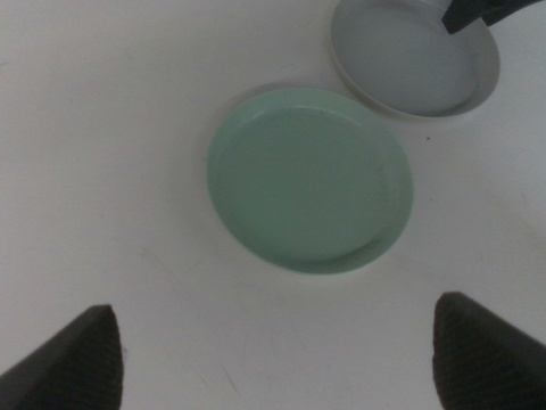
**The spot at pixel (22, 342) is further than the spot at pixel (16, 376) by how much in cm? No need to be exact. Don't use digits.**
thirty centimetres

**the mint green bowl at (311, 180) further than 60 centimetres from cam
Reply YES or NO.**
NO

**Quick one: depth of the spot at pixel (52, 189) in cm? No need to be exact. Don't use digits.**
forty-four centimetres

